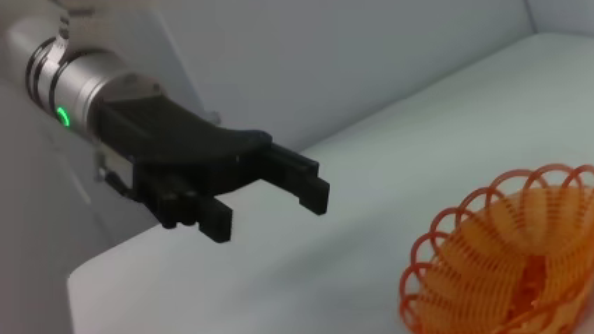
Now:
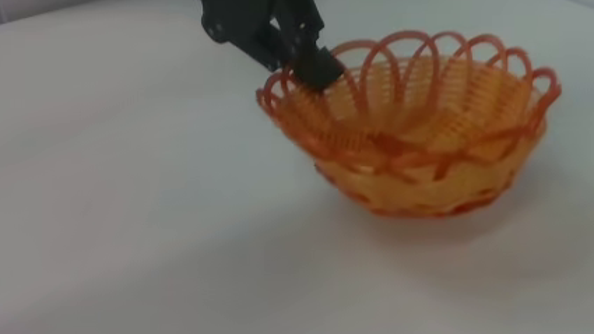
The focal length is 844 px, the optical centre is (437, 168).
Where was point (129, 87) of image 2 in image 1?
[361, 218]
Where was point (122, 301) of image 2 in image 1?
out of view
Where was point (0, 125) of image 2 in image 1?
[264, 271]
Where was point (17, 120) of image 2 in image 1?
[277, 264]
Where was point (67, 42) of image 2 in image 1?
hidden
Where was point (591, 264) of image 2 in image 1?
out of view
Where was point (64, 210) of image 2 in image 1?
out of view
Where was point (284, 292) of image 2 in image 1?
out of view
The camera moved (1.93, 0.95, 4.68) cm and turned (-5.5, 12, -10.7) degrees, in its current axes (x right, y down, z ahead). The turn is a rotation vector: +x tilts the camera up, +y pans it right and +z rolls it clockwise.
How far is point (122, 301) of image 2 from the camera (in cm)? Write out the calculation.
Match in image 1: out of view, so can't triangulate
Depth: about 40.3 cm
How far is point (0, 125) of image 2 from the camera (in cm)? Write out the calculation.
Match in image 1: (264, 271)
Lens distortion: too large to triangulate
Depth: about 60.8 cm
